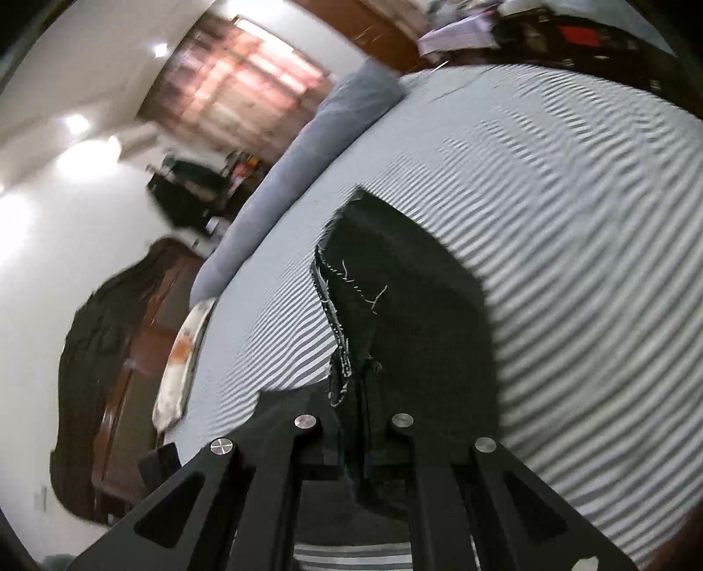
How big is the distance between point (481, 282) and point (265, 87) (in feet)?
11.904

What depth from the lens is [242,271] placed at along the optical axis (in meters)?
1.139

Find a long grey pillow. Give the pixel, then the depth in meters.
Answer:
(308, 154), 0.957 meters

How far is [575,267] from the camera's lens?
175 millimetres

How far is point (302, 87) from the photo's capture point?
8.419ft

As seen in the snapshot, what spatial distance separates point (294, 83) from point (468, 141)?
3.305m

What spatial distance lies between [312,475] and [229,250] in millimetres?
1317

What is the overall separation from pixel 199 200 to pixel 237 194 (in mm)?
498

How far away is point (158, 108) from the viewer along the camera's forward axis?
90.75 inches

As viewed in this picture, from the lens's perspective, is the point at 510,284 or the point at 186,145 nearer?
the point at 510,284

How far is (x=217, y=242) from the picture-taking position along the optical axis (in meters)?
2.351

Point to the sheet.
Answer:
(593, 264)

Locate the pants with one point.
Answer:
(396, 308)

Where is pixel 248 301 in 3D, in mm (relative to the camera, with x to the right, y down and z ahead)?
(-324, 12, 826)

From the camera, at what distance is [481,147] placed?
0.345 m

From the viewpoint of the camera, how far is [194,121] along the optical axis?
2.622 meters

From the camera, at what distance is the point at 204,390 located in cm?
76.6

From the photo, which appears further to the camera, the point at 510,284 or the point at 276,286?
the point at 276,286

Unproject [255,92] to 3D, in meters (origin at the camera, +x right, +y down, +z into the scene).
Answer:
(-1.179, -2.559, 2.529)

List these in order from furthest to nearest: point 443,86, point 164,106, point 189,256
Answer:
point 164,106, point 189,256, point 443,86
